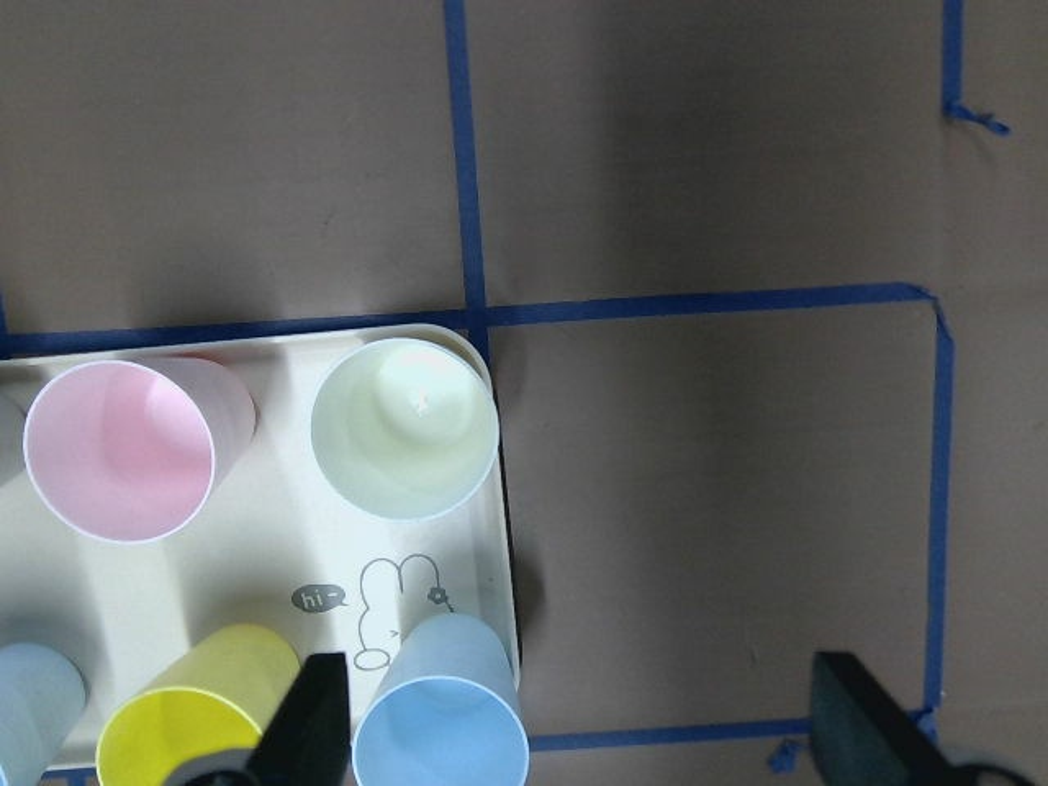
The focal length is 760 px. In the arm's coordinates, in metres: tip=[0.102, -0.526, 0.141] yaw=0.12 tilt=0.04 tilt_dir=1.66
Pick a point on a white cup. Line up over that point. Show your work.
White cup: at (405, 418)
Going straight down, the gripper lands at: (556, 481)
Offset right in the image ≈ -0.071 m
Offset up in the image ≈ 0.034 m
Image right, in the arm's axes = (cos(yaw), sin(yaw)) = (cos(0.12), sin(0.12)) = (0.993, 0.120)
Image up, in the arm's axes = (-sin(yaw), cos(yaw)) = (-0.120, 0.993)
Move = offset right × image right + offset up × image up = -0.071 × (0.993, 0.120) + 0.034 × (-0.120, 0.993) = (-0.075, 0.025) m
New position = tip + move = (0.102, -0.526) + (-0.075, 0.025) = (0.027, -0.501) m
Distance to move = √((-0.075)² + 0.025²) = 0.079 m
Lined up already (within 0.02 m)? 0.079 ≥ 0.02, so no
